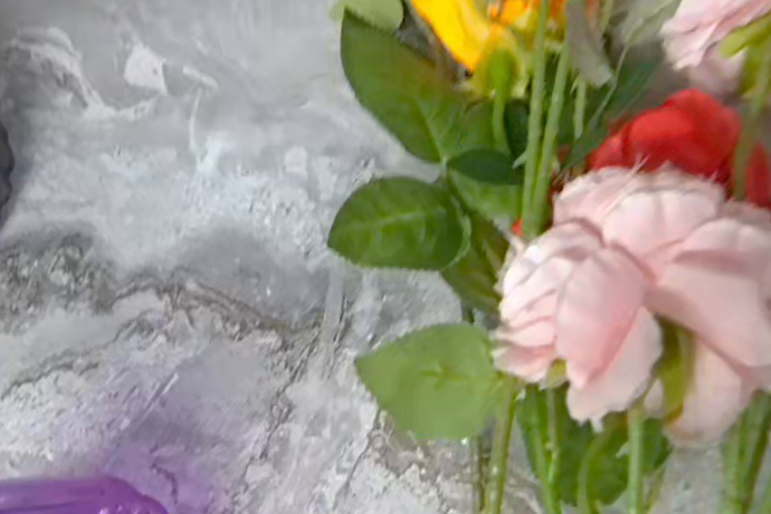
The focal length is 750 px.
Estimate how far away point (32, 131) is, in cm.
40.3
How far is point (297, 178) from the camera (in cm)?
33.6
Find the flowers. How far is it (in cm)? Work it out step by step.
Pixel: (649, 293)
Opposite edges: (631, 409), (678, 171)
Apparent size = sqrt((678 - 631)^2 + (409 - 171)^2) = 243 px
Actual size: about 5.7 cm
Distance from the camera = focal length * actual size / apparent size = 750 * 5.7 / 243 = 17.6 cm
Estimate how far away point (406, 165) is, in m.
0.318
